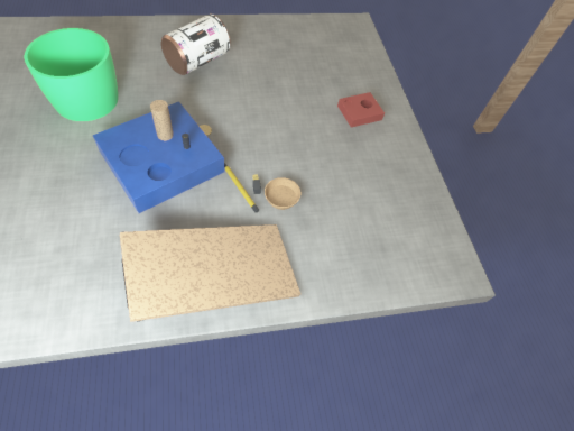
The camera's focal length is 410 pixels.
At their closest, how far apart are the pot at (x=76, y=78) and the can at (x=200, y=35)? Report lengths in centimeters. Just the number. 10.0
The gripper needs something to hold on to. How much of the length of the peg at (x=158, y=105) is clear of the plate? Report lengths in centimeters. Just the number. 6.1
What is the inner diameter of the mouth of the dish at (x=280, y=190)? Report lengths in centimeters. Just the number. 5.4
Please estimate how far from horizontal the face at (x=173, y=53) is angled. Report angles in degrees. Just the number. 89
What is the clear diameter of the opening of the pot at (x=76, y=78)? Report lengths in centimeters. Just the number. 11.4
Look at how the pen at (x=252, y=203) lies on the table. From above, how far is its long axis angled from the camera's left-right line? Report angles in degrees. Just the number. 57
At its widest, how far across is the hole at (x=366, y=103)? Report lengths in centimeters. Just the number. 2.2
